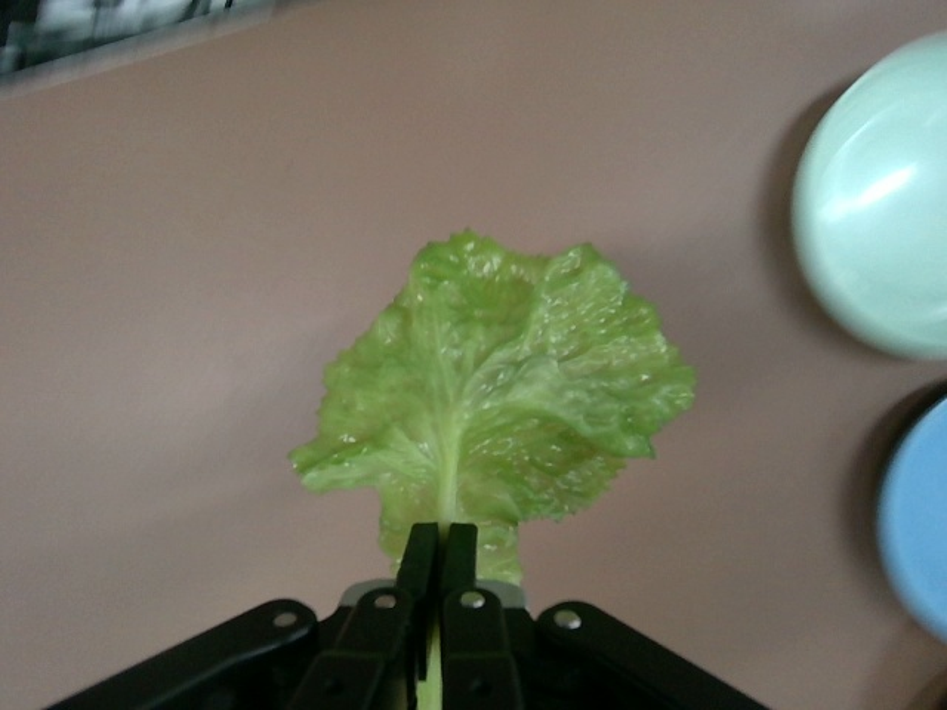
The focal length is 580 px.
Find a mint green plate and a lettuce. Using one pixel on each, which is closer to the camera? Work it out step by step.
Mint green plate: at (869, 198), depth ≈ 37.7 cm
Lettuce: at (500, 391), depth ≈ 18.1 cm
Comparison: 18.1 < 37.7
Closer: lettuce
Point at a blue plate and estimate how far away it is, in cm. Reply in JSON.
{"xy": [912, 506], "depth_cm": 39.0}
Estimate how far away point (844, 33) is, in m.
0.384
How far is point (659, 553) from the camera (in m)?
0.405
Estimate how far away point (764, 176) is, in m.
0.389
